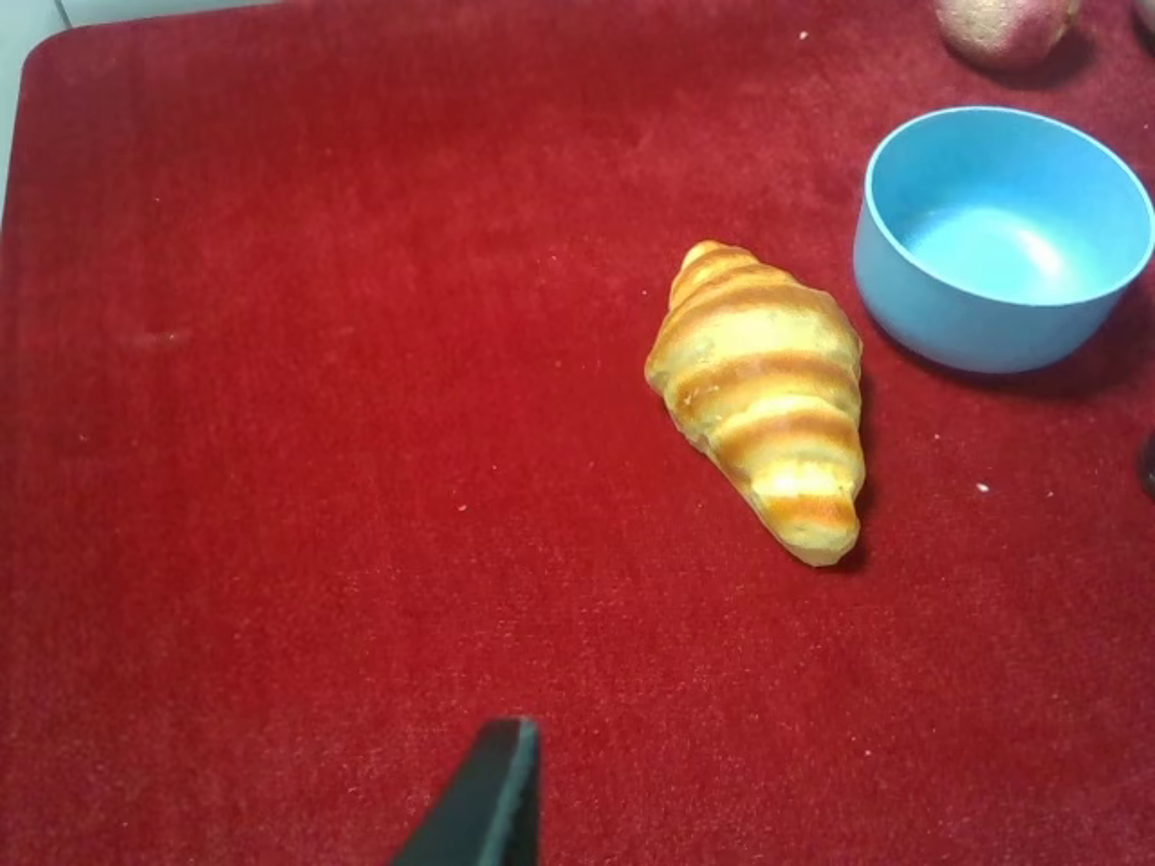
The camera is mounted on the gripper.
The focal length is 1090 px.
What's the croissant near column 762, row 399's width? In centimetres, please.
about 7.0 cm
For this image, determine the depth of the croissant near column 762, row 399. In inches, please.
about 14.9 in
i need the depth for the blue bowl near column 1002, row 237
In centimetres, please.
about 46.0 cm
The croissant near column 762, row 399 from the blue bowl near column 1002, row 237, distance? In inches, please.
about 6.1 in
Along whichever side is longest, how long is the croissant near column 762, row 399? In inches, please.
about 4.3 in
